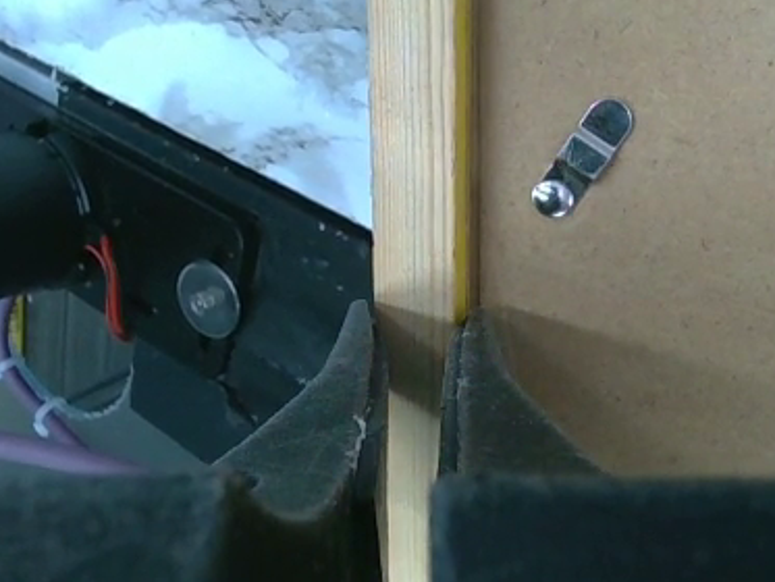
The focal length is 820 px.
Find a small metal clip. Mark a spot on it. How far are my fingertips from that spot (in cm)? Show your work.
Where the fingertips would meet: pixel (440, 329), depth: about 14.9 cm
Small metal clip: pixel (601, 134), depth: about 14.5 cm
Ahead = object depth - fingertip depth = 14.5 - 14.9 = -0.4 cm
Right of the fingertips: about 2.9 cm
Down from the fingertips: about -3.5 cm
Straight-line distance = sqrt(ahead^2 + right^2 + down^2) = sqrt((-0.4)^2 + 2.9^2 + (-3.5)^2) = 4.6 cm
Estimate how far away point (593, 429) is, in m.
0.160
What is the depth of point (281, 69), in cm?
26.9
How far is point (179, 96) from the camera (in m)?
0.294
